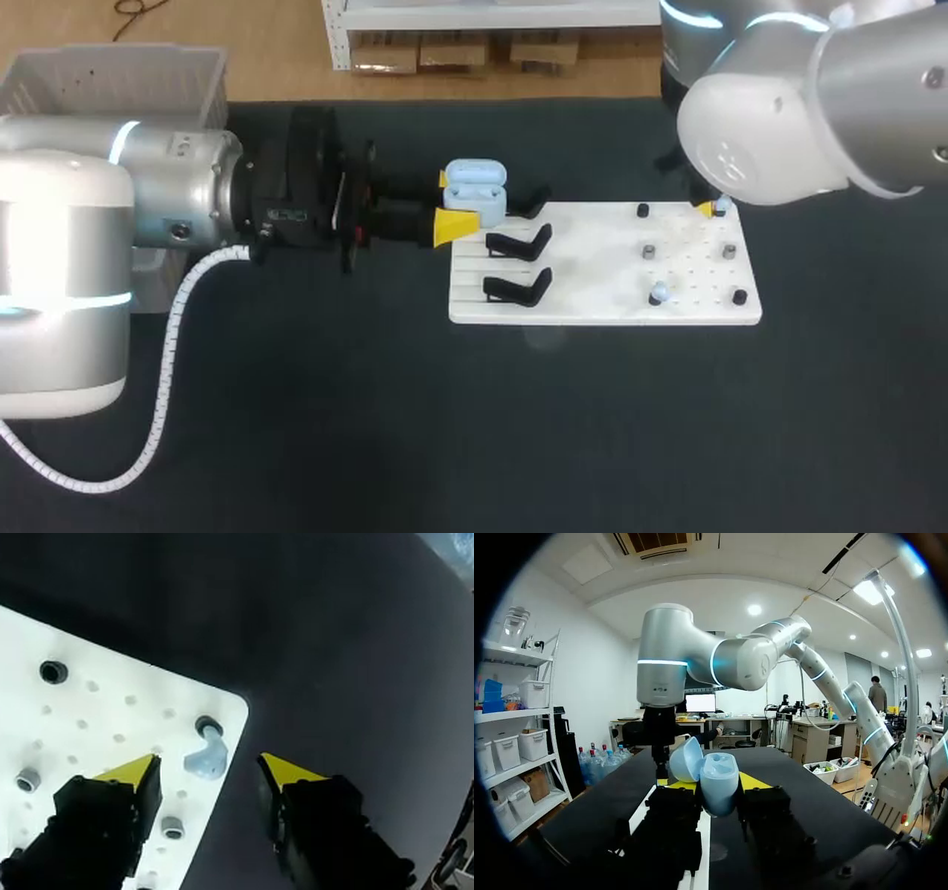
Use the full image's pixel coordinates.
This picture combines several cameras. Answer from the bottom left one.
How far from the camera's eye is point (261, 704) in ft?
0.527

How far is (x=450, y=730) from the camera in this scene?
0.240 metres

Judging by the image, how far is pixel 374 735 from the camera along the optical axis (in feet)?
0.641

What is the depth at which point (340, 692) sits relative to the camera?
0.586 feet

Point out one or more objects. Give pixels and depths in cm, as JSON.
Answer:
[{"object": "earbud", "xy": [204, 758], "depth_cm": 11.4}]

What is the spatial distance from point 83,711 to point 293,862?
0.367ft

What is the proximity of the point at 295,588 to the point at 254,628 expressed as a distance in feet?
0.126

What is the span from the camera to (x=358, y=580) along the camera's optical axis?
0.567ft

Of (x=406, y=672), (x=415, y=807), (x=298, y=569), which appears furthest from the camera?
(x=415, y=807)

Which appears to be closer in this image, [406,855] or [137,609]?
[137,609]

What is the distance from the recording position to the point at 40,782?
0.396ft

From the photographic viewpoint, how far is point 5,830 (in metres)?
0.116

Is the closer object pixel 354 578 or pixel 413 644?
pixel 354 578

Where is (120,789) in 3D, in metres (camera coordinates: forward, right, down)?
(0.082, -0.036, 0.026)

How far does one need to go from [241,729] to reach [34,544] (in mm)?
155

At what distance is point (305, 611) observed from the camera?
0.161 m

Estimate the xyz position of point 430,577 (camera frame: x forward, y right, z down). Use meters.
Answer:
(0.204, 0.193, -0.117)

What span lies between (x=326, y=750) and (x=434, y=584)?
0.651ft
